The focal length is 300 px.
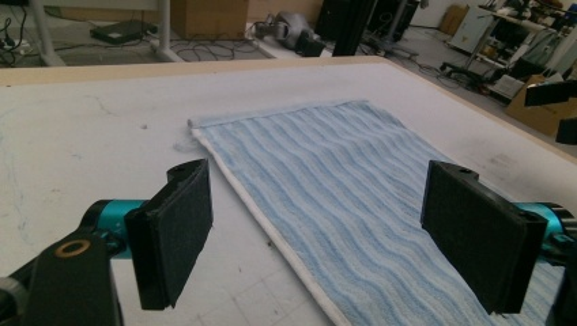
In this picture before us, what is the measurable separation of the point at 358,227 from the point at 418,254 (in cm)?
4.6

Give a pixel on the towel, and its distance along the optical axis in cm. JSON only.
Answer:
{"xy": [354, 177], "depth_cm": 27.7}

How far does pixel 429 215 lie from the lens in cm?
9.6

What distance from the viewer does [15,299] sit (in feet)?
0.183

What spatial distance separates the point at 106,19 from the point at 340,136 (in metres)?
2.244

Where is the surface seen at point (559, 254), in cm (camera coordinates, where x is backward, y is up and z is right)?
(-6.4, -2.0, 5.9)

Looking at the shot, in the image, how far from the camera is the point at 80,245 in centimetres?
6.2

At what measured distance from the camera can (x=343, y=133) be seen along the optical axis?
0.337 m

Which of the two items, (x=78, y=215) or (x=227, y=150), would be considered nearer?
(x=78, y=215)

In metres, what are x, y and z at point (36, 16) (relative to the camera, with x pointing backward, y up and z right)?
(-1.347, 0.671, -1.158)

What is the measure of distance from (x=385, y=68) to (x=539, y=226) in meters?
0.581

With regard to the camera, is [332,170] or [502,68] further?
[502,68]

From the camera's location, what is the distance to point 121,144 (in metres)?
0.234

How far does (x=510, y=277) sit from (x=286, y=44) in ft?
8.441

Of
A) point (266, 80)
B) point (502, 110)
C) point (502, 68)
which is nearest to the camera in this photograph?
point (266, 80)

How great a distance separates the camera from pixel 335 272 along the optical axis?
0.618 feet

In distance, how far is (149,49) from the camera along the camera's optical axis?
6.163 feet

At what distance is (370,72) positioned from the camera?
540mm
